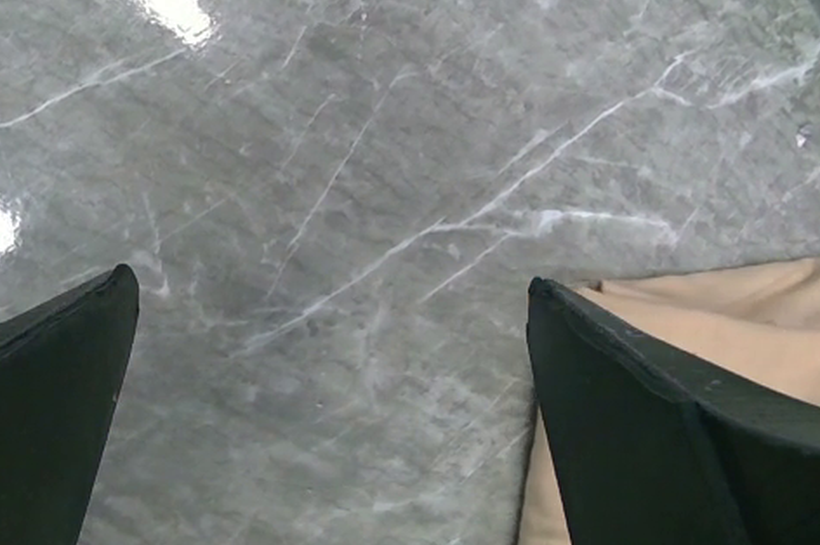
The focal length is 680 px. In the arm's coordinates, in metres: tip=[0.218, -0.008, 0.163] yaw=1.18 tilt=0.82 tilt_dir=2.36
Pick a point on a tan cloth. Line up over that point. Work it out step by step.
Tan cloth: pixel (763, 321)
Going straight down, the gripper lands at: (208, 202)
Error right in the image ~ 0.339 m
Error up in the image ~ -0.084 m
Image right, in the arm's axes = (cos(yaw), sin(yaw)) = (cos(1.18), sin(1.18)) = (0.381, 0.925)
Image up, in the arm's axes = (-sin(yaw), cos(yaw)) = (-0.925, 0.381)
Move = error right * image right + error up * image up = 0.339 * (0.381, 0.925) + (-0.084) * (-0.925, 0.381) = (0.207, 0.282) m
Goal = tip + move = (0.218, -0.008) + (0.207, 0.282) = (0.425, 0.274) m
Length of the move = sqrt(0.207**2 + 0.282**2) = 0.350 m
Lined up before the move (within 0.02 m)? 0.350 >= 0.02, so no
